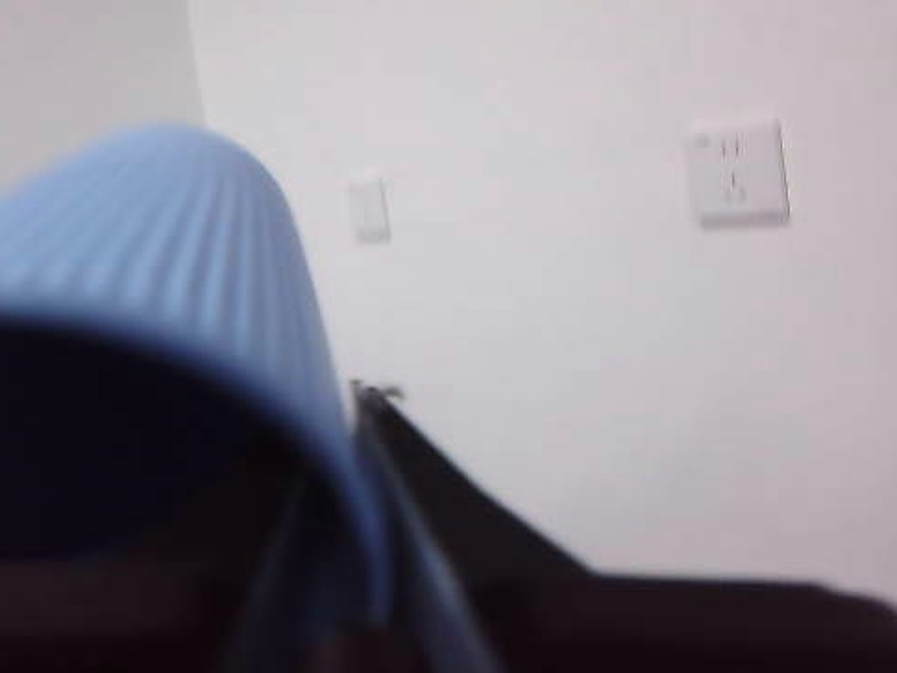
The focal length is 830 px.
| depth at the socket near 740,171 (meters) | 0.748 |
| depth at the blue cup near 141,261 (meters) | 0.104 |
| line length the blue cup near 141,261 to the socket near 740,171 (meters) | 0.749 |
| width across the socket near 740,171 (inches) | 3.3 |
